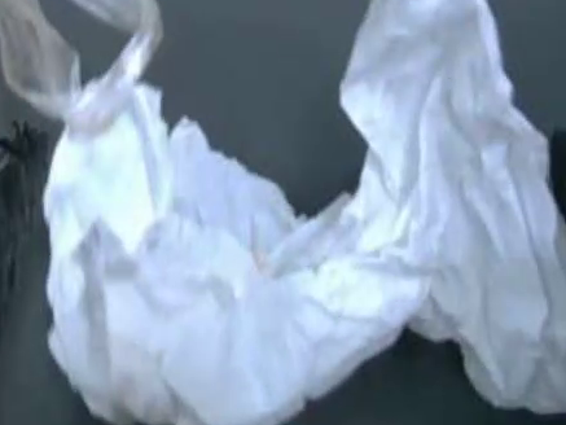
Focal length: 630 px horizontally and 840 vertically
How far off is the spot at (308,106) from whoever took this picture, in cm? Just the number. 15.5
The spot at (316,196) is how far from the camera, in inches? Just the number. 5.6
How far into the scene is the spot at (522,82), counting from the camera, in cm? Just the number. 15.8
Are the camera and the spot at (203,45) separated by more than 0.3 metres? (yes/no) no
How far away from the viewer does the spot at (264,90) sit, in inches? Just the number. 6.2
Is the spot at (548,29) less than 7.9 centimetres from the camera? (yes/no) no
